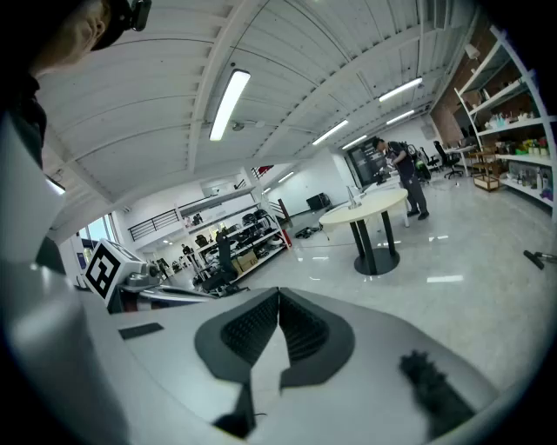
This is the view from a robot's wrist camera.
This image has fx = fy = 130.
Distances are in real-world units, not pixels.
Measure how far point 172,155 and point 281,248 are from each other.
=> 3.19 meters.
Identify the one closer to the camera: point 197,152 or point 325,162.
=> Point 197,152.
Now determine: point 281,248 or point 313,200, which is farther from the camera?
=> Point 313,200.
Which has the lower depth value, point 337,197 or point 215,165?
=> Point 215,165.
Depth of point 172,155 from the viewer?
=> 1.96 meters.
